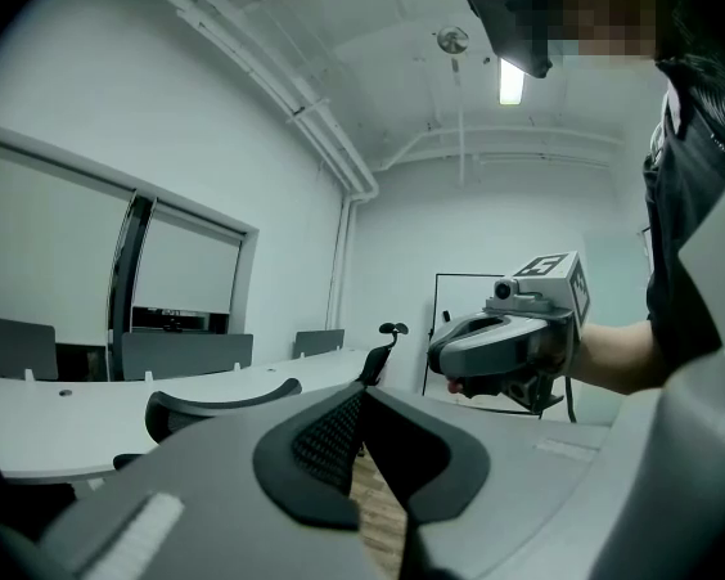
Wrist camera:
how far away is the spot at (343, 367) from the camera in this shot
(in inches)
about 63.2 inches
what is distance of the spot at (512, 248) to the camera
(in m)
about 1.873 meters
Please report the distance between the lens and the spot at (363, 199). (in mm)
about 2494 millimeters
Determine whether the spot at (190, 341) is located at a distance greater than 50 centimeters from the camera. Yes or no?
yes
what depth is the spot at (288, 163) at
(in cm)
about 155.9 centimeters
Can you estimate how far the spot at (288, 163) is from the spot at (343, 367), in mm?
about 1922 millimeters
